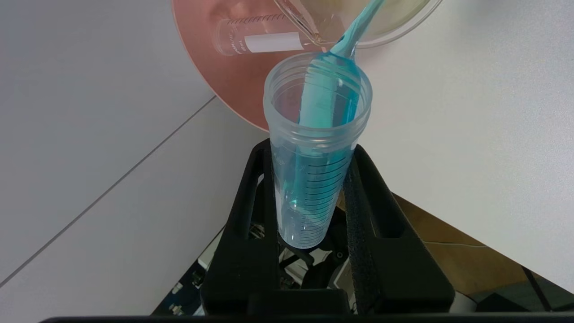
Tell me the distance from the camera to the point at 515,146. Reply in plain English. 22.4 cm from the camera.
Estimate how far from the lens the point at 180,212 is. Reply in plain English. Its depth is about 49.2 cm.
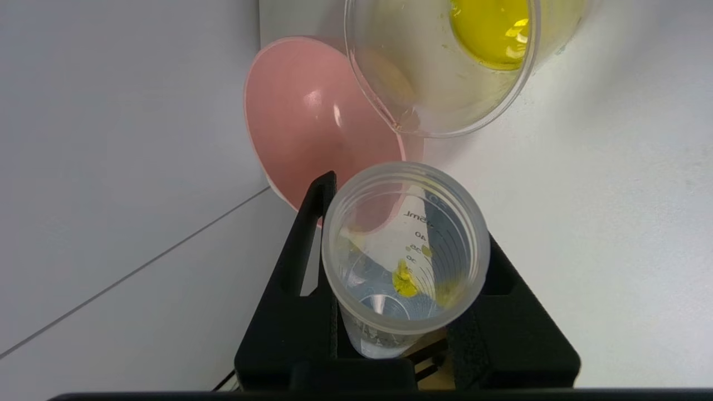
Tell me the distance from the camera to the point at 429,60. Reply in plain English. 25.2 cm from the camera.
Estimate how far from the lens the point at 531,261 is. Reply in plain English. Its depth is about 28.8 cm.
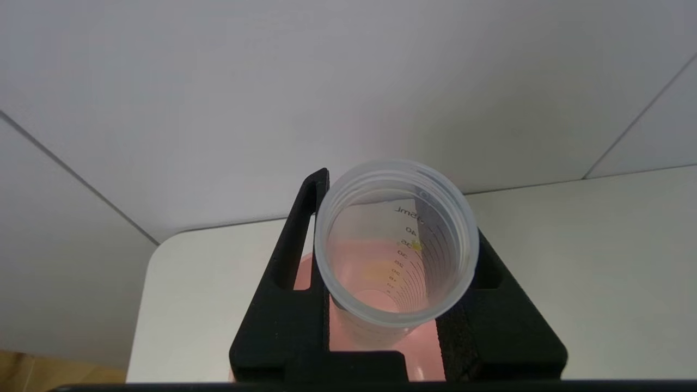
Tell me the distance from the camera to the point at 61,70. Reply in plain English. 16.3 cm from the camera.
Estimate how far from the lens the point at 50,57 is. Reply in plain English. Its depth is about 15.7 cm.
